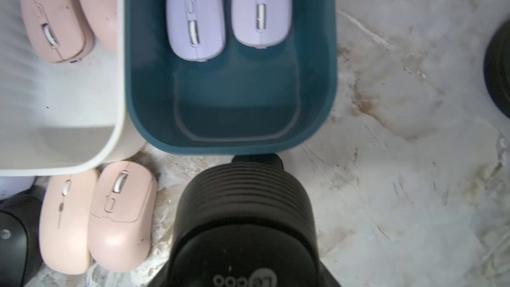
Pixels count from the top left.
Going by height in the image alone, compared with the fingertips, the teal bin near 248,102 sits higher.
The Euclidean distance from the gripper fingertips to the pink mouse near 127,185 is 15.5 centimetres.
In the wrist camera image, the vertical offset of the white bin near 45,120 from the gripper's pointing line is 1.6 centimetres up.
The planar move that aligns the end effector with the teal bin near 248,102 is 0.4 centimetres right and 3.8 centimetres up.
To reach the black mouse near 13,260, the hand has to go left.
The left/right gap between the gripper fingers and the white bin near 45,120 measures 23.4 centimetres left.
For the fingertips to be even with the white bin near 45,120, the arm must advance 16.2 centimetres.
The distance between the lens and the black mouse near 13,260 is 20.6 centimetres.
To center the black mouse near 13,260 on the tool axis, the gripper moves 23.8 centimetres left and 9.6 centimetres down.
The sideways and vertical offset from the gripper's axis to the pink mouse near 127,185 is 11.5 centimetres left and 2.6 centimetres down.
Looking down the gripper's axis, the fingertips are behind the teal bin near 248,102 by 15.1 centimetres.
